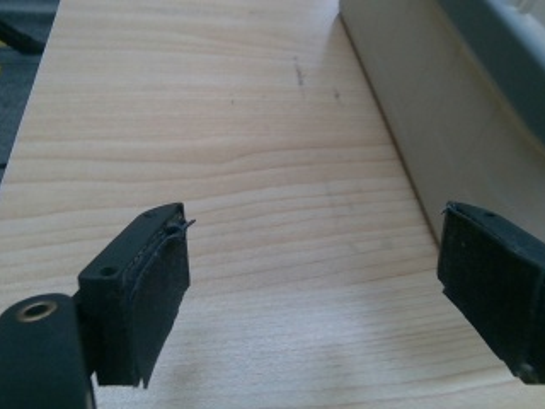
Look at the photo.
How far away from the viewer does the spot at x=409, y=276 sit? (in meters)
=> Somewhere near 0.158 m.
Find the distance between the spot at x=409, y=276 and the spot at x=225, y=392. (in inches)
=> Just about 3.5 in.
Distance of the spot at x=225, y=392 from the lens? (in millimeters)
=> About 125 mm from the camera.
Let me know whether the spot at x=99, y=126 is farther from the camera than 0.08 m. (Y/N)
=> Y.
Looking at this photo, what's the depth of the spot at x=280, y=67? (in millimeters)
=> Maybe 233 mm.
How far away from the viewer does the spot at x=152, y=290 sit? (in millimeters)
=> It's about 76 mm away.
